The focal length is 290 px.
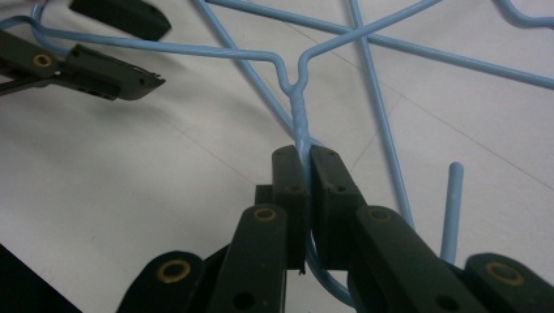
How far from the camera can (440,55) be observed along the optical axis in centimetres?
16.8

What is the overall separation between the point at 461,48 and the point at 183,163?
179mm

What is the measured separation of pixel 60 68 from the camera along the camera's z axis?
11.6cm

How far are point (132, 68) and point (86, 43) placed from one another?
7.5cm

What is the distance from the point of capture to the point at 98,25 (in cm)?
17.8

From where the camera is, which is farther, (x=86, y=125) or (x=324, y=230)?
(x=86, y=125)

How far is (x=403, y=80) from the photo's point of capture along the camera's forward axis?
16.8 centimetres

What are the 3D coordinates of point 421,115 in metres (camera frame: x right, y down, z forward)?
(0.084, -0.024, 0.164)

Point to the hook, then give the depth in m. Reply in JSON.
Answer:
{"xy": [450, 209], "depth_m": 0.155}

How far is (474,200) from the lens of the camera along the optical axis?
0.512ft

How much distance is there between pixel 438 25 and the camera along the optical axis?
17.3cm

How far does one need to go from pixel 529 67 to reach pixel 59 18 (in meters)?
0.29

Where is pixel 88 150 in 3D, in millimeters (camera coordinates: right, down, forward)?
(-111, -3, 166)

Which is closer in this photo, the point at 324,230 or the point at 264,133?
the point at 324,230

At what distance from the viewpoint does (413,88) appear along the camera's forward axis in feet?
0.55

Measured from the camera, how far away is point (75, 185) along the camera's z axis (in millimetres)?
163

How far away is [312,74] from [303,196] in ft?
0.36

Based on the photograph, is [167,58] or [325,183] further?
[167,58]
